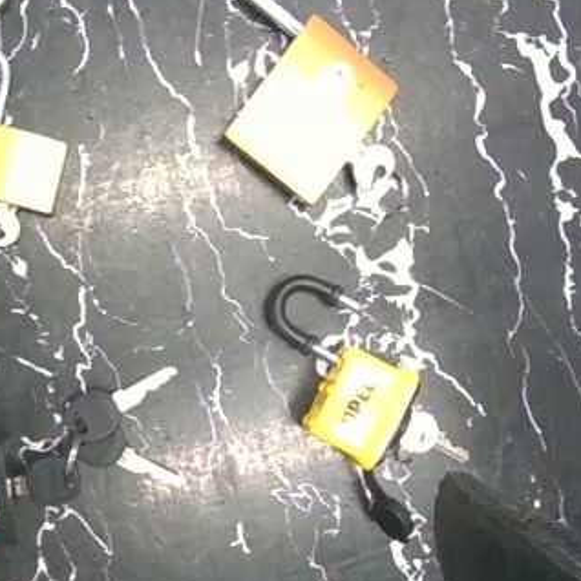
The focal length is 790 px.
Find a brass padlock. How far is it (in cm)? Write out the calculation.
Location: (318, 103)
Edge pixels: (234, 143), (331, 26)
Size in the image = √((331 − 234)² + (143 − 26)²) = 152 px
Actual size ≈ 6.5 cm
Distance from the camera = focal length × actual size ÷ size in the image = 790 × 6.5 ÷ 152 = 33.8 cm
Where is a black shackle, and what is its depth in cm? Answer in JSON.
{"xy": [296, 285], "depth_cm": 36.2}
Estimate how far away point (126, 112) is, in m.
0.35
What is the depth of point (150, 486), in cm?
37.3
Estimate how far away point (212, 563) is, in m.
0.38
